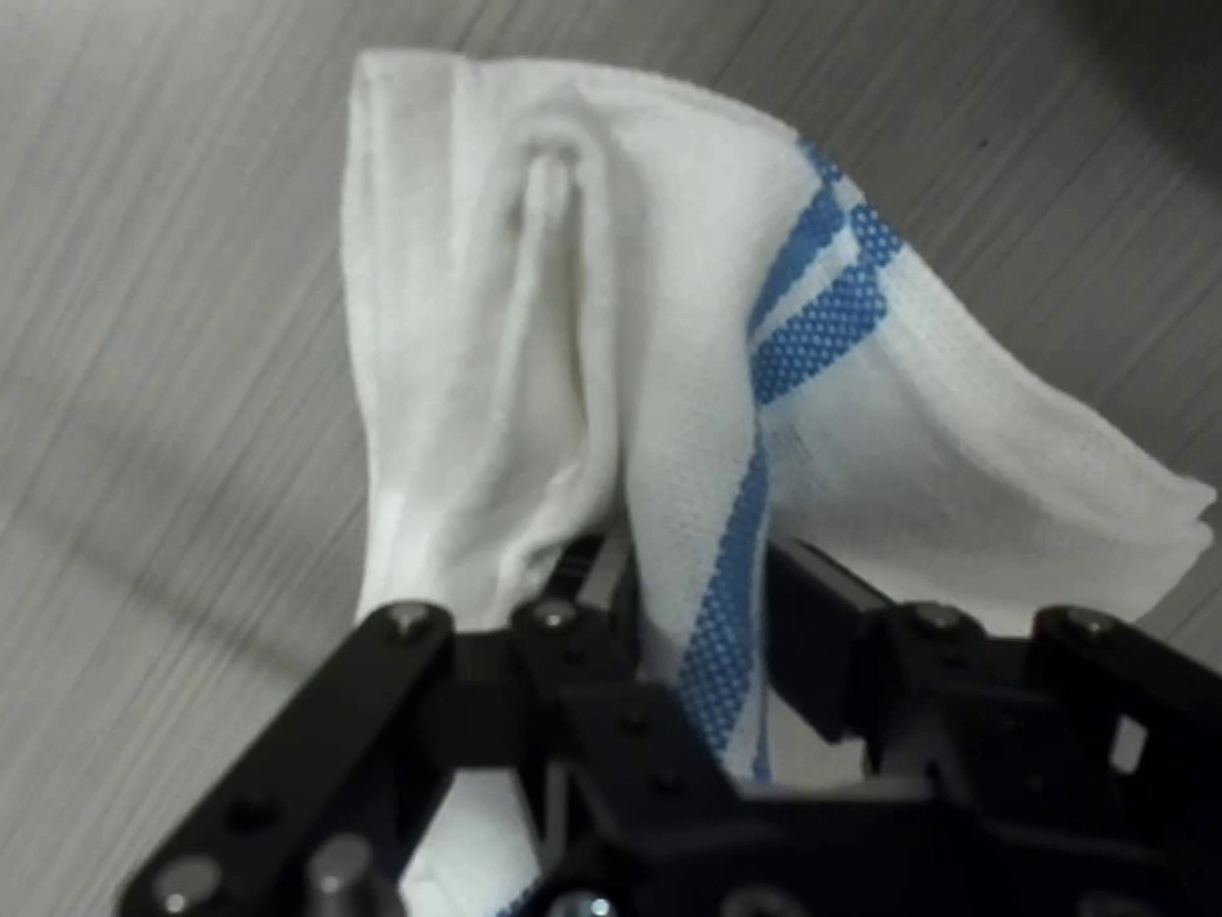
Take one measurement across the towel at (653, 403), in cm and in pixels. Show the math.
Physical size ≈ 14.3 cm
Edges: (344, 271), (1139, 612)
Apparent size = sqrt((1139 - 344)^2 + (612 - 271)^2) = 865 px
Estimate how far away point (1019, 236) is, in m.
0.154
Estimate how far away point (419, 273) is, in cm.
14.3
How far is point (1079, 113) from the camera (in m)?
0.147
